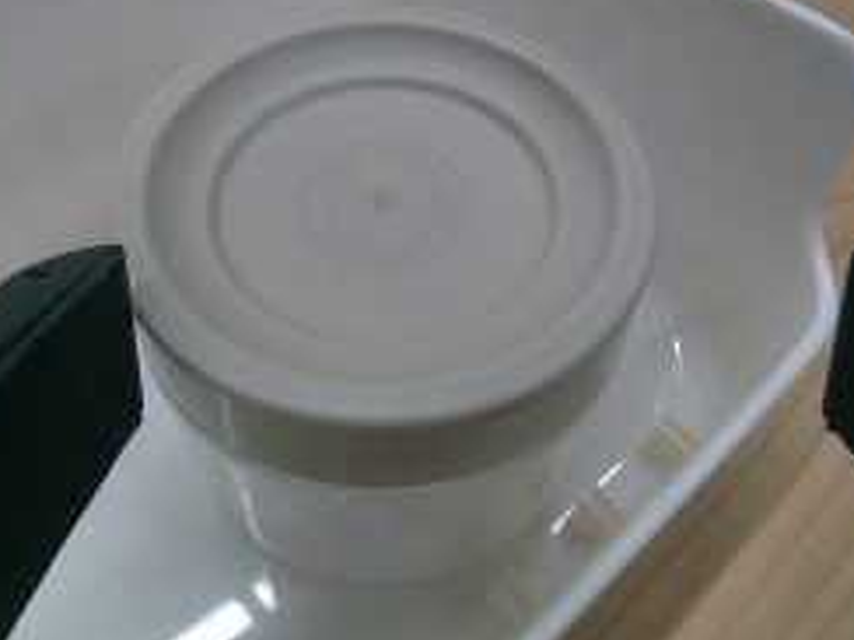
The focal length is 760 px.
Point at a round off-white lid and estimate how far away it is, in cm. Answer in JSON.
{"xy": [383, 187], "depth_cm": 11.5}
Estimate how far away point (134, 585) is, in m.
0.159
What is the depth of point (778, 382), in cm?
13.3
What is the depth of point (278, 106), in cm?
12.2
